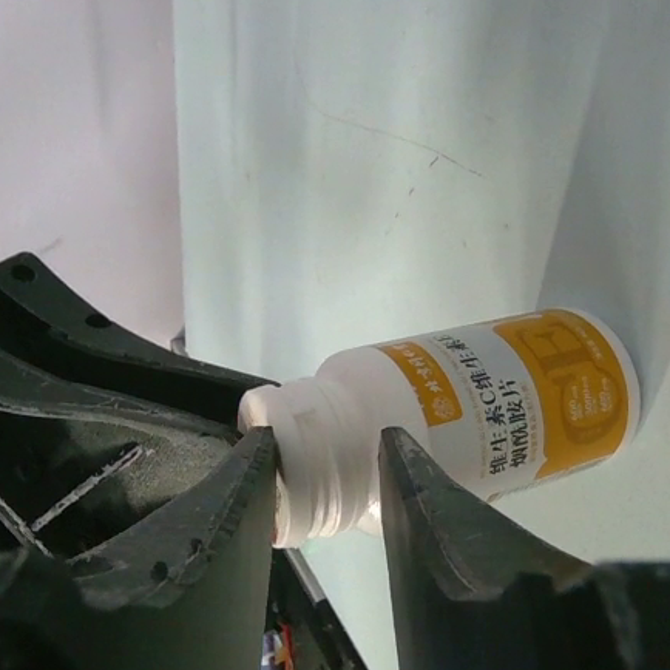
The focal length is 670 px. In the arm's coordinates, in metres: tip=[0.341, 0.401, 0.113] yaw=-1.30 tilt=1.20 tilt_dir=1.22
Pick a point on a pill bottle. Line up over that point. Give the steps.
Pill bottle: at (510, 391)
Spot straight below the gripper: (470, 410)
Error right in the picture ≈ 0.001 m
Error up in the picture ≈ 0.003 m
Picture right, in the arm's axes = (cos(yaw), sin(yaw)) = (cos(-1.30), sin(-1.30)) = (0.267, -0.964)
Picture up, in the arm's axes = (-sin(yaw), cos(yaw)) = (0.964, 0.267)
Move = error right · picture right + error up · picture up = 0.001 · (0.267, -0.964) + 0.003 · (0.964, 0.267) = (0.003, 0.000) m
New position = tip + move = (0.341, 0.401) + (0.003, 0.000) = (0.344, 0.401) m
Length of the move = √(0.003² + 0.000²) = 0.003 m
Lined up to begin with (within 0.02 m)? 0.003 < 0.02, so yes
